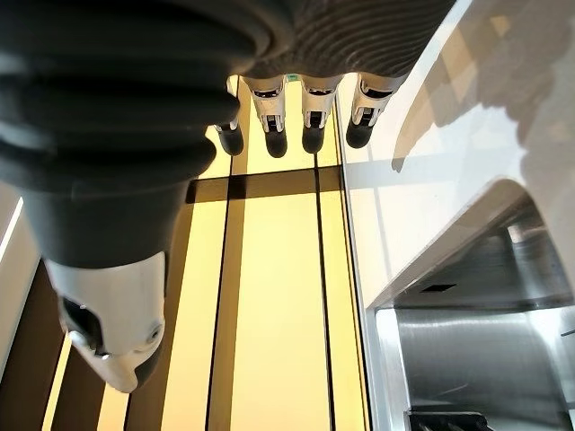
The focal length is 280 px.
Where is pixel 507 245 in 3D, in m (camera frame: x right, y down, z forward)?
(0.097, 0.007, 0.118)

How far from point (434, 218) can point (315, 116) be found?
73mm

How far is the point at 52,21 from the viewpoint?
3.9 centimetres

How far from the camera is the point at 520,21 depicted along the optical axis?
74mm

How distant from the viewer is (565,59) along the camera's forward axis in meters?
0.06

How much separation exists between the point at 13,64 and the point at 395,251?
203mm

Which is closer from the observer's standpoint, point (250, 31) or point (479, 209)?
point (250, 31)

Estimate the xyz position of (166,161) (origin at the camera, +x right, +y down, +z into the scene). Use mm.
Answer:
(-20, -13, 52)

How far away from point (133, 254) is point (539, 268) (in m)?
0.19

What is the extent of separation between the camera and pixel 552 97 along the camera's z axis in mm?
67

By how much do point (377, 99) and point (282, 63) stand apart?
42 millimetres

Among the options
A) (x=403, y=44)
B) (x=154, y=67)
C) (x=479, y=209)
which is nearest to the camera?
(x=154, y=67)

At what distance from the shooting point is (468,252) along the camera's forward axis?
132mm

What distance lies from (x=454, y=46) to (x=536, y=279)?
15.1cm

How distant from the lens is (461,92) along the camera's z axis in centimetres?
10.5

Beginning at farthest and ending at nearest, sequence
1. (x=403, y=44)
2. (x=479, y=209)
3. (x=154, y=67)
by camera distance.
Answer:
(x=479, y=209) > (x=403, y=44) > (x=154, y=67)

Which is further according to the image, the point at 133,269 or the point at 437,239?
the point at 437,239

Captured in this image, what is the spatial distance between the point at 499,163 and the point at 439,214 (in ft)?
0.14

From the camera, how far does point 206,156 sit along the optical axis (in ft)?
0.20

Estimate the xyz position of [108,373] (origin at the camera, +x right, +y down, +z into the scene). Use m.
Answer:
(-0.043, 0.037, 0.072)

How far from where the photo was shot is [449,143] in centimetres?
11.6

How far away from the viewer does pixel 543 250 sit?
4.71 inches

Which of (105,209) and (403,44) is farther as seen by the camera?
(403,44)
